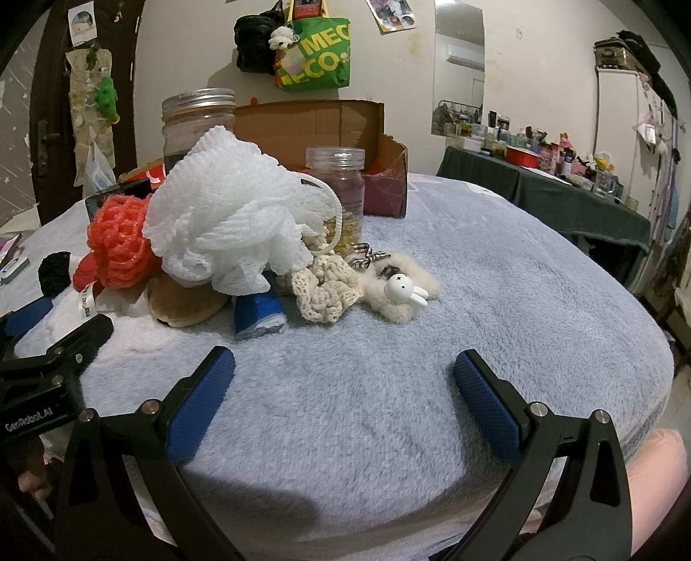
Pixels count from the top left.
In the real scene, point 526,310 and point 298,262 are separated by 13.7 cm, point to point.
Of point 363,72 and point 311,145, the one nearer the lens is point 311,145.
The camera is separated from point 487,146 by 105.6 cm.
